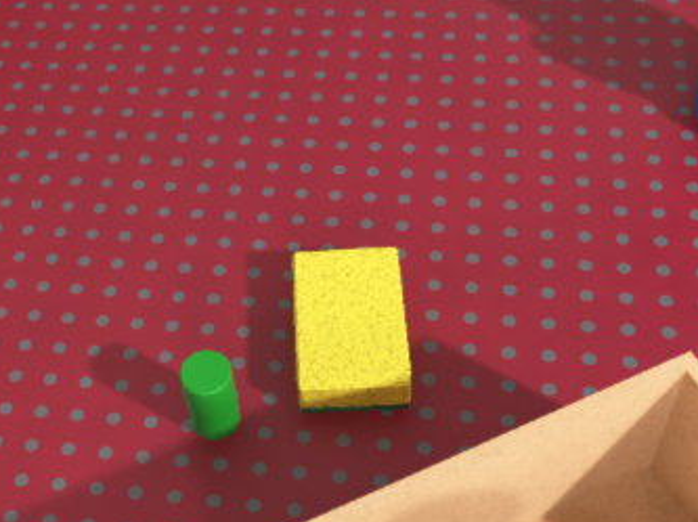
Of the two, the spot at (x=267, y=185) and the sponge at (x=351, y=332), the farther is the spot at (x=267, y=185).
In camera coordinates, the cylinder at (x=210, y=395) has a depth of 29.2 inches.
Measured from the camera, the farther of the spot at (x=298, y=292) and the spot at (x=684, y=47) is the spot at (x=684, y=47).
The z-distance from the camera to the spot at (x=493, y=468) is 26.0 inches.
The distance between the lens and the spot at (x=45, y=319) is 33.5 inches.
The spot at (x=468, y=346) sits 32.8 inches from the camera.
